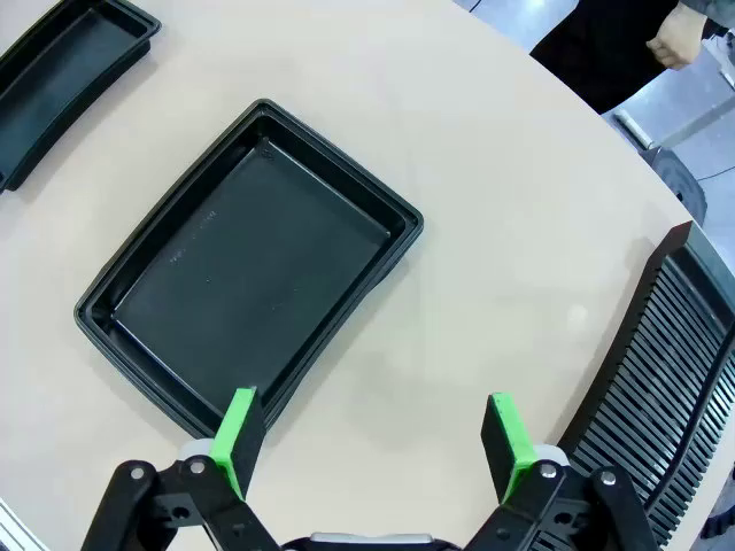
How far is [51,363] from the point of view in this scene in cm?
22.8

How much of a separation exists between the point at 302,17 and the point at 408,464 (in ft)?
1.19

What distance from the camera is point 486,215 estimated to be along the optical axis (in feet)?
0.96

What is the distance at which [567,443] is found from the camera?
10.39 inches

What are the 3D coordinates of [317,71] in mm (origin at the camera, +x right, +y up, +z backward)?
(-39, 169, -291)

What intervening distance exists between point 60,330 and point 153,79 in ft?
0.68

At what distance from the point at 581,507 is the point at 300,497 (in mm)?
205

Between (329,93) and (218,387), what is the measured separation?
226 mm

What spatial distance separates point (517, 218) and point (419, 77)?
0.14 m

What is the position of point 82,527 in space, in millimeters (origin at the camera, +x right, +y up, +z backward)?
(-210, -177, -211)

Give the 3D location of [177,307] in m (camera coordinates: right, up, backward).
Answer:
(-0.124, -0.013, -0.249)

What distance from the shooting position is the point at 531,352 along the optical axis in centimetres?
28.2

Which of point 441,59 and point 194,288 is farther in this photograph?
point 441,59

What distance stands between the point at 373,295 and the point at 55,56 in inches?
14.51

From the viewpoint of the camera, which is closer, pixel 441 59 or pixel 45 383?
pixel 45 383

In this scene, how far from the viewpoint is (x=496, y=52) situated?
1.059ft

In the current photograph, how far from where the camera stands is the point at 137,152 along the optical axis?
26.0 centimetres

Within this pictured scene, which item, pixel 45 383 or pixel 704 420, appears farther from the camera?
pixel 704 420

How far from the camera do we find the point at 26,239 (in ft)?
0.78

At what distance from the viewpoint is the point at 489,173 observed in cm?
29.9

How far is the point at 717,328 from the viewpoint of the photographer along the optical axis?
0.953 ft
